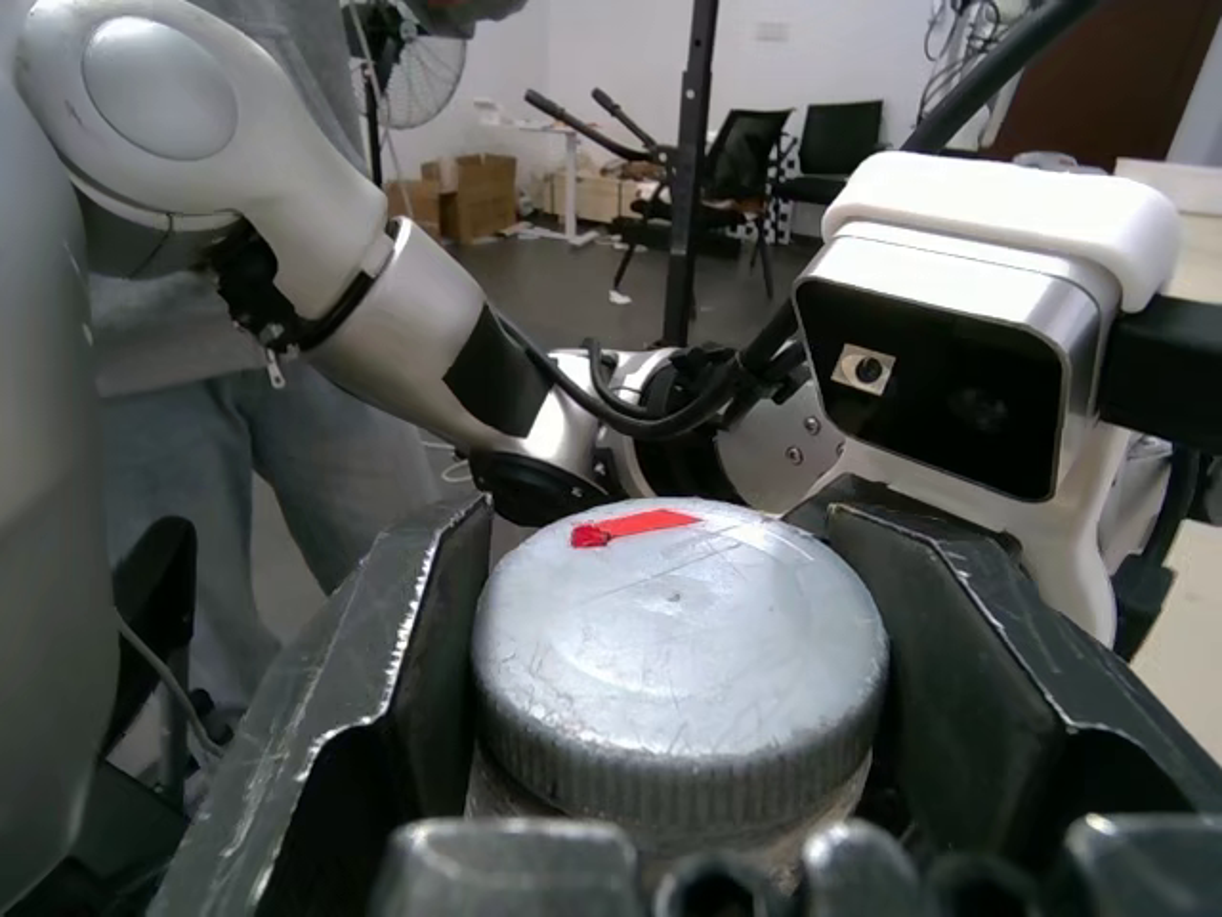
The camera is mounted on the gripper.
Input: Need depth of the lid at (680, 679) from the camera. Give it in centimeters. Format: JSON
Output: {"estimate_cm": 7.4}
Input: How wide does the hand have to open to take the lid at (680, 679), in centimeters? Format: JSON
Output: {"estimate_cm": 4.3}
